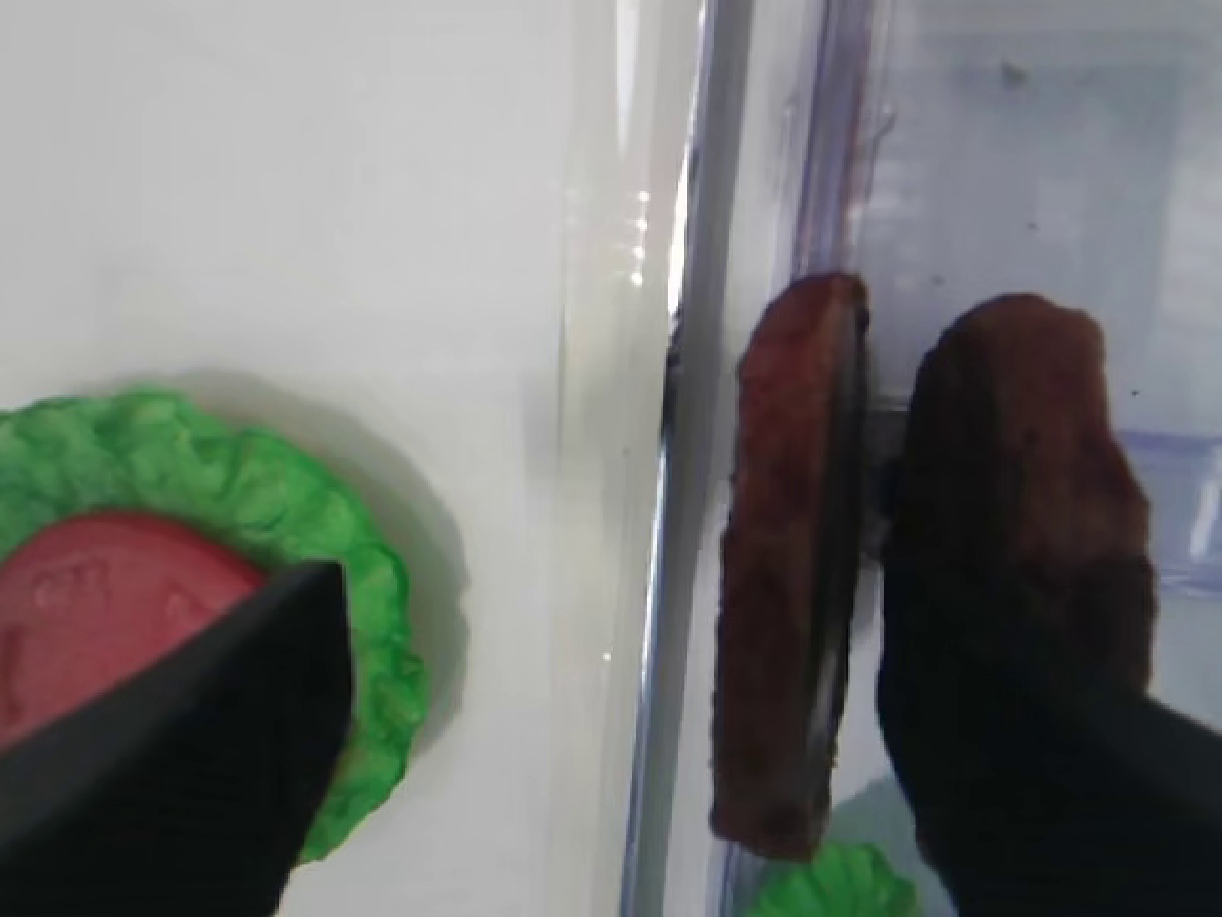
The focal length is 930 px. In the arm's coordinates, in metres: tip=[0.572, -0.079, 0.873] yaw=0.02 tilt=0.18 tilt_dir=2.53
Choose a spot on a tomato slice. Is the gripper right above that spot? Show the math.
Tomato slice: pixel (104, 591)
Spot straight below the gripper: (668, 441)
Offset right in the image ≈ -0.113 m
Offset up in the image ≈ -0.029 m
Image right, in the arm's axes = (cos(yaw), sin(yaw)) = (cos(0.02), sin(0.02)) = (1.000, 0.020)
Image up, in the arm's axes = (-sin(yaw), cos(yaw)) = (-0.020, 1.000)
Move = offset right · image right + offset up · image up = -0.113 · (1.000, 0.020) + (-0.029) · (-0.020, 1.000) = (-0.112, -0.031) m
Goal = tip + move = (0.572, -0.079) + (-0.112, -0.031) = (0.460, -0.110) m
Length of the move = √((-0.112)² + (-0.031)²) = 0.116 m
Lined up (within 0.02 m)? 0.116 ≥ 0.02, so no
